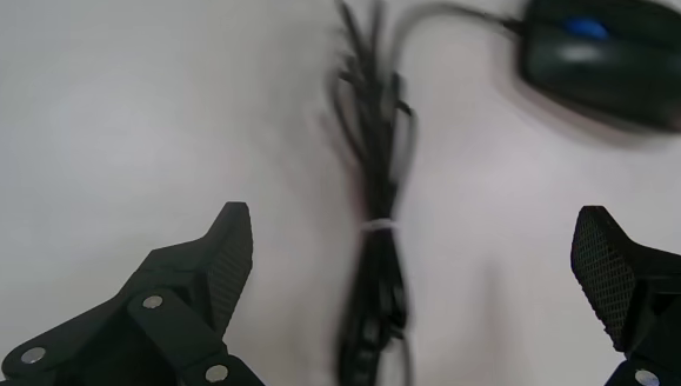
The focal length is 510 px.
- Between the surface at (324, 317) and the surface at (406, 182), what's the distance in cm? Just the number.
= 6.5
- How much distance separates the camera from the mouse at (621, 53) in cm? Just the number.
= 22.7
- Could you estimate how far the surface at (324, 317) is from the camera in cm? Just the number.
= 20.6
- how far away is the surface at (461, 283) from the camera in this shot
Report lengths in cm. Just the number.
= 21.9
